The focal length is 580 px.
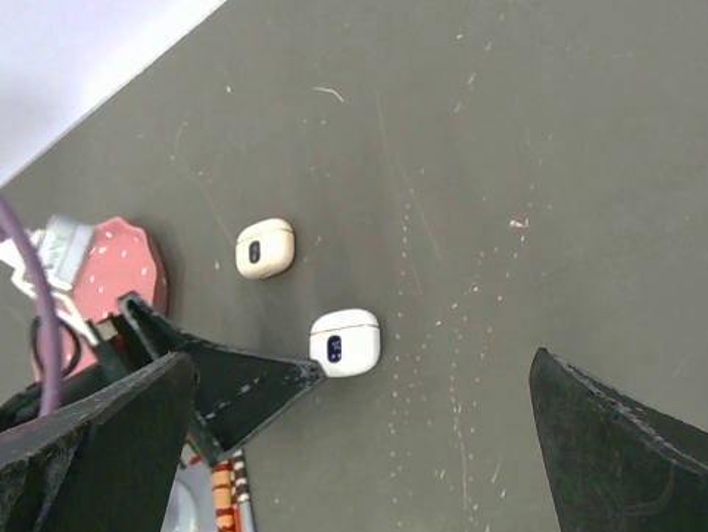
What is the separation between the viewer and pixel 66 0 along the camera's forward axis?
0.637 m

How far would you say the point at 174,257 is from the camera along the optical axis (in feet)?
1.827

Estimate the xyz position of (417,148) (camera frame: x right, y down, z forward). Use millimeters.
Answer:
(47, -87, 431)

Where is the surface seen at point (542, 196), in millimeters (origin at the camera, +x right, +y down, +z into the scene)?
(120, -44, 364)

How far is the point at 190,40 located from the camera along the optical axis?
653mm

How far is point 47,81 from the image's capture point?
2.365 ft

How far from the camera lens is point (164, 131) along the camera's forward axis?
2.061ft

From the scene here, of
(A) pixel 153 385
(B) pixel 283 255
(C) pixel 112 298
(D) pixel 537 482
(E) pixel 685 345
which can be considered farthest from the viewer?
(C) pixel 112 298

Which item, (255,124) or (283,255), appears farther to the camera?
(255,124)

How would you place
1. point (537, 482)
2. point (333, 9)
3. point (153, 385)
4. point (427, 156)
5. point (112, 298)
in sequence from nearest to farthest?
point (153, 385) < point (537, 482) < point (427, 156) < point (333, 9) < point (112, 298)

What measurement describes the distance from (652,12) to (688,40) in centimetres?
3.2

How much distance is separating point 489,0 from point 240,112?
0.829 feet

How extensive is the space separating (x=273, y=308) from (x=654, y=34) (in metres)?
0.328

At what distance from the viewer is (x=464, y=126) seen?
1.355 ft

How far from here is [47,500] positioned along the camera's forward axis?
8.2 centimetres

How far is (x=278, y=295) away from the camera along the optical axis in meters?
0.467

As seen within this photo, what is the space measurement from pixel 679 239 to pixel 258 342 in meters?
0.308

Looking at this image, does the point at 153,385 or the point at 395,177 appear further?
the point at 395,177

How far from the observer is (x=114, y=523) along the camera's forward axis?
0.103 meters

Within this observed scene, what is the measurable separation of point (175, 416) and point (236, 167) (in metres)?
0.431

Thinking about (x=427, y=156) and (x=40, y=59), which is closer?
(x=427, y=156)

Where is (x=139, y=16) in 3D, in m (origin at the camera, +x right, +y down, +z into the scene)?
(-0.243, -0.281, 0.669)

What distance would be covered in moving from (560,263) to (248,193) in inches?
11.39
